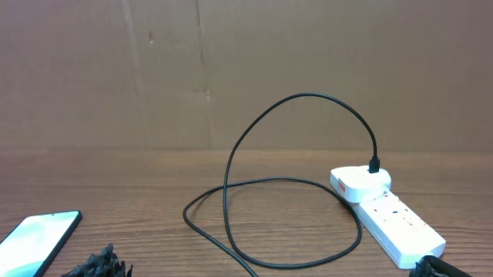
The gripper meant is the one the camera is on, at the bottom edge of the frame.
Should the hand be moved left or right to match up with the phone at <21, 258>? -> Left
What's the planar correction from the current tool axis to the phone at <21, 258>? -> 30.1 centimetres left and 17.5 centimetres down
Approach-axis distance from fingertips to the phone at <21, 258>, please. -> 19.1 centimetres
